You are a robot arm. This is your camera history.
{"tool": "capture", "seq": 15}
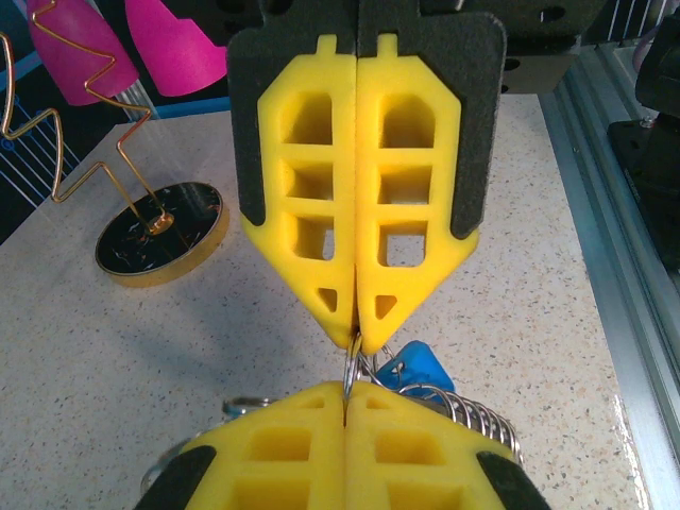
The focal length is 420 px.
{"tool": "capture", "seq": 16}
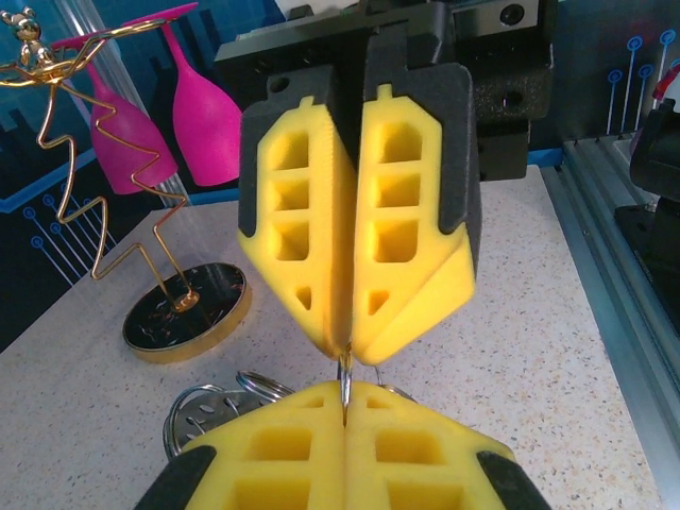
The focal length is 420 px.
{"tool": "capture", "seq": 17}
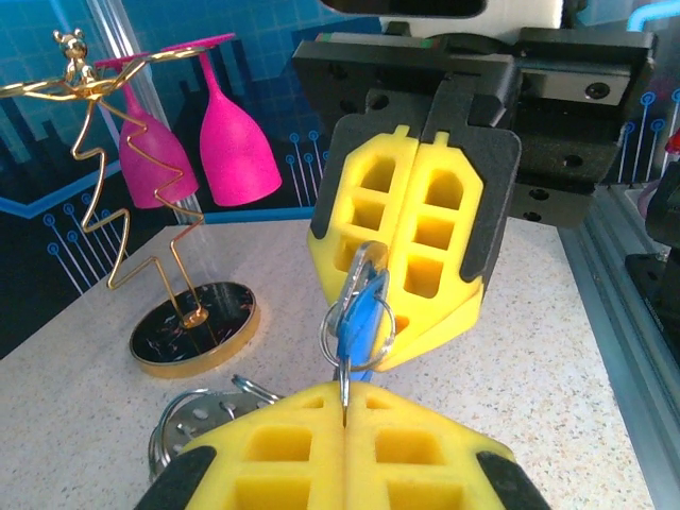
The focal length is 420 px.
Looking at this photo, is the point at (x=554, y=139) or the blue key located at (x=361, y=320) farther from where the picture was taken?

the point at (x=554, y=139)

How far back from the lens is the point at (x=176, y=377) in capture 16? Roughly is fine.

0.43 meters

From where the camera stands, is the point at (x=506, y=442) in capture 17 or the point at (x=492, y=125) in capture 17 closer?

the point at (x=492, y=125) in capture 17

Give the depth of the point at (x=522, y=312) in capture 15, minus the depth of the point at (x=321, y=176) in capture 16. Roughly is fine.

0.22 meters

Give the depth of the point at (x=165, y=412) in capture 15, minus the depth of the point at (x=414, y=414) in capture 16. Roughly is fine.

0.26 meters

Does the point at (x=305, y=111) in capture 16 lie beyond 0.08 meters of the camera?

yes

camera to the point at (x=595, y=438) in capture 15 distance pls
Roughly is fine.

0.25 meters

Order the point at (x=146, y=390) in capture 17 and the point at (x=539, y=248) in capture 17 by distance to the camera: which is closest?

the point at (x=146, y=390) in capture 17

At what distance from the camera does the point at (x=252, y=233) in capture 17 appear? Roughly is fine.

0.73 meters

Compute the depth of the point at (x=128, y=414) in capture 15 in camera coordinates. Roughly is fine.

0.34 meters

